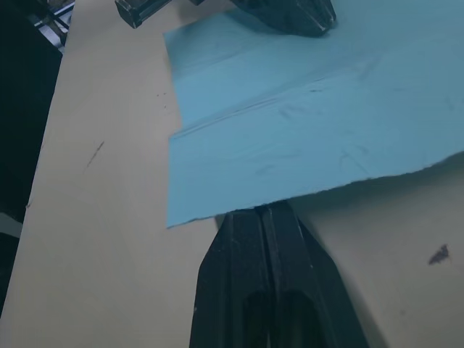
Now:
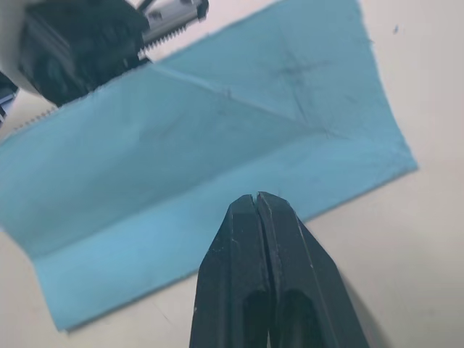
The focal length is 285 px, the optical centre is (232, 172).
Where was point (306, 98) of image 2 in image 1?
out of view
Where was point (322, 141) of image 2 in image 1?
out of view
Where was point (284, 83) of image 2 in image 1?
out of view
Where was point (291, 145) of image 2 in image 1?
out of view
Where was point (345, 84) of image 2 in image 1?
out of view
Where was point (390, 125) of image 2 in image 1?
out of view
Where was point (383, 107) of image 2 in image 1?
out of view
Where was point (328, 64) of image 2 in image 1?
out of view
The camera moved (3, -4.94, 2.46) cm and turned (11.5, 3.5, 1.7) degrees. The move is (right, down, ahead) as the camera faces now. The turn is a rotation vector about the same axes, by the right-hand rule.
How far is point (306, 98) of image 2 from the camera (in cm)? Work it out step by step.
In image 1: out of view, so can't triangulate
Estimated depth ≈ 10.4 cm
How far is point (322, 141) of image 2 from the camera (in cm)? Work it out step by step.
In image 1: out of view, so can't triangulate
Estimated depth ≈ 10.6 cm
